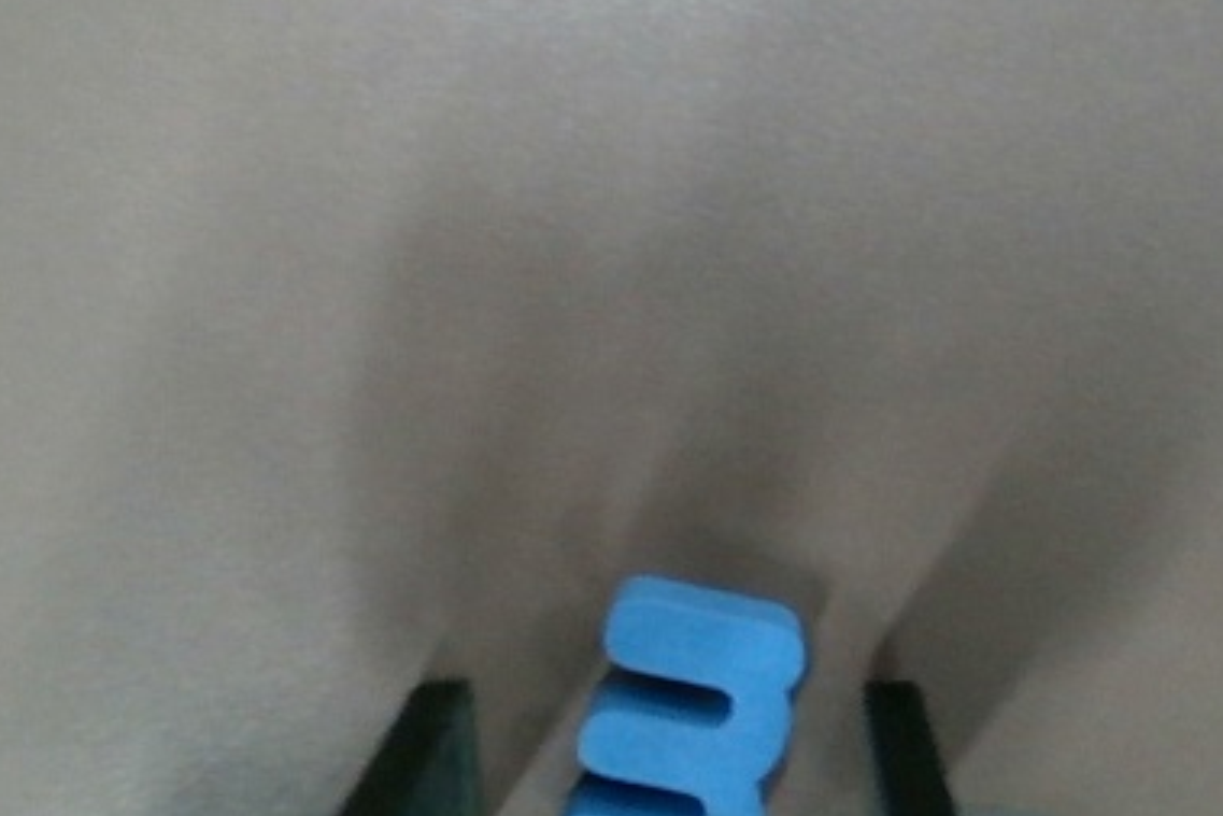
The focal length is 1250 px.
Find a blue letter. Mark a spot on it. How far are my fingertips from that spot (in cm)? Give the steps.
Where the fingertips would meet: pixel (669, 740), depth ≈ 16.4 cm
Blue letter: pixel (685, 740), depth ≈ 14.7 cm
Forward = object depth − fingertip depth = 14.7 − 16.4 = -1.7 cm
Right of the fingertips ≈ 0.3 cm
Down from the fingertips ≈ -0.6 cm
Total distance = √(forward² + right² + down²) = √((-1.7)² + 0.3² + (-0.6)²) = 1.8 cm
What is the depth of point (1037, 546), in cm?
15.2
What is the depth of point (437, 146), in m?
0.142
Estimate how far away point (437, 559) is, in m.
0.149
